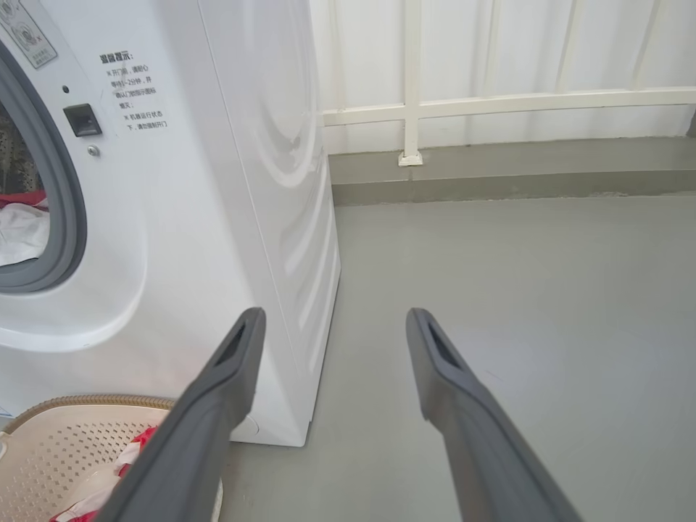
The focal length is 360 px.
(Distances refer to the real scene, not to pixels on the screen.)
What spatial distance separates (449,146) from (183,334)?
1.133 meters

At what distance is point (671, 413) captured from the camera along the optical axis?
493mm

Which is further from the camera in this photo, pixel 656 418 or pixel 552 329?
pixel 552 329

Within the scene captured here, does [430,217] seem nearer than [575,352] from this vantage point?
No

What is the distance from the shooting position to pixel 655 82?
3.414 feet

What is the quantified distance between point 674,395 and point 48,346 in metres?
0.851

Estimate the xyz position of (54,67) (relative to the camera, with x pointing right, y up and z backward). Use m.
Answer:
(-0.197, 0.131, -0.231)

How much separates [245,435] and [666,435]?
0.570 m

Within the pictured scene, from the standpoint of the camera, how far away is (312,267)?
54.8 centimetres

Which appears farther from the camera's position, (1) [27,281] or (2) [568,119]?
(2) [568,119]

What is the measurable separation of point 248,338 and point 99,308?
36.7 centimetres

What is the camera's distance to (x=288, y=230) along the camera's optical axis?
0.422 metres

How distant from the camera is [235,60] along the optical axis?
28.9 centimetres

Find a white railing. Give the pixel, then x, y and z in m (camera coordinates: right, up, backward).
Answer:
[513,101], at (0.465, 0.448, -1.069)

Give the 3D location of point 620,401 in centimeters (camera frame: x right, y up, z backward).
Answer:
(39.6, -20.4, -51.8)

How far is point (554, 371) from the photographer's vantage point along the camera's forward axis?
1.876 feet

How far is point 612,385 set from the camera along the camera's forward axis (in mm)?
541

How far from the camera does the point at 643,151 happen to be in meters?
1.060
